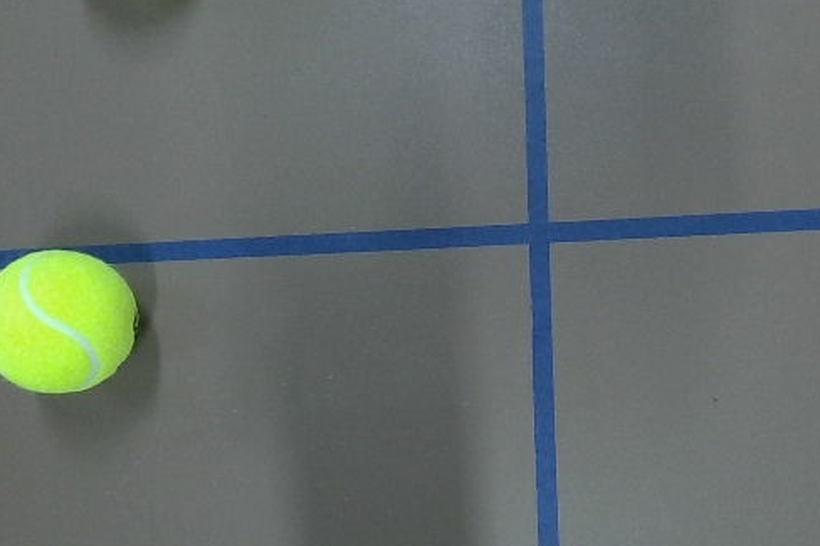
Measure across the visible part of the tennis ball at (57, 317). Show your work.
Physical size ≈ 6.5 cm
Edges: (57, 251), (57, 392)
Size in pixels = 392 - 251 = 141 px
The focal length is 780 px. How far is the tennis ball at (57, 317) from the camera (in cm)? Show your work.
Depth = focal length · physical size / size in pixels = 780 · 6.5 / 141 = 36.0 cm
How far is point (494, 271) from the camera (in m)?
0.384
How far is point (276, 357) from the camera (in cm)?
39.4
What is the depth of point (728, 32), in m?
0.375
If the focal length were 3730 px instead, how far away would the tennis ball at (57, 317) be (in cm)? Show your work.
Depth = focal length · physical size / size in pixels = 3730 · 6.5 / 141 = 172.0 cm
